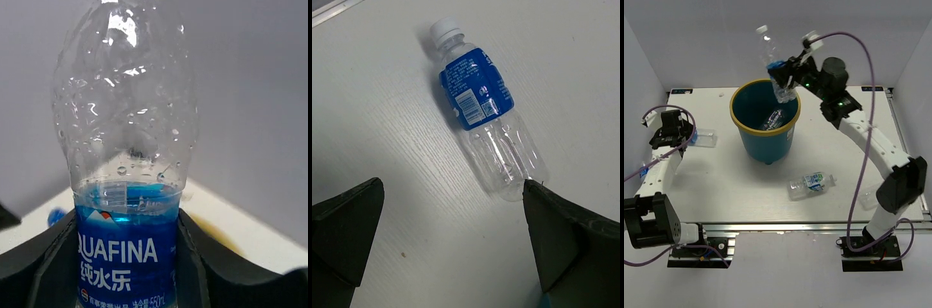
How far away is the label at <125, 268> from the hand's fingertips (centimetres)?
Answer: It's 4.3 centimeters.
